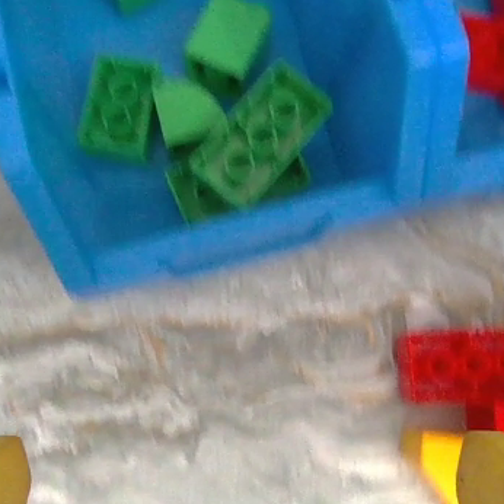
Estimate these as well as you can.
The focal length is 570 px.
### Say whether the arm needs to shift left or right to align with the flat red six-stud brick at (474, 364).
right

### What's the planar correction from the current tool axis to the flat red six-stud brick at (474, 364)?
4.2 inches right, then 3.5 inches down

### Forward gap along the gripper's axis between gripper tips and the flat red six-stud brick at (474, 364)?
5.7 inches

